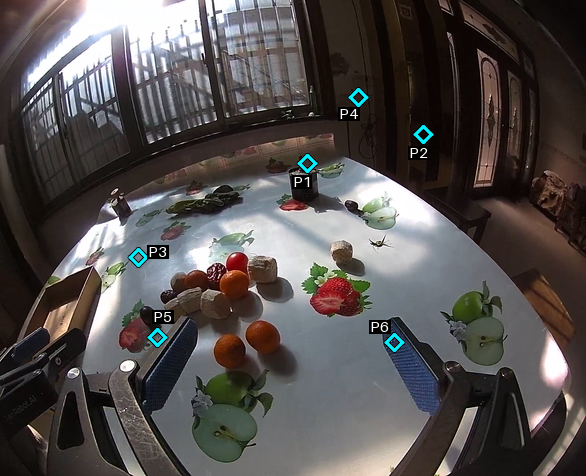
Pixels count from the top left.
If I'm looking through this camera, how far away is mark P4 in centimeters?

116.1 centimetres

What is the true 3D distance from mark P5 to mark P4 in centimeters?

157.5 centimetres

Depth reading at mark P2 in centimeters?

101.6 centimetres

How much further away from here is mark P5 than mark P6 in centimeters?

13.5 centimetres

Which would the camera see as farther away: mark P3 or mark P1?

Mark P1

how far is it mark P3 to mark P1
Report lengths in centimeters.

55.1 centimetres

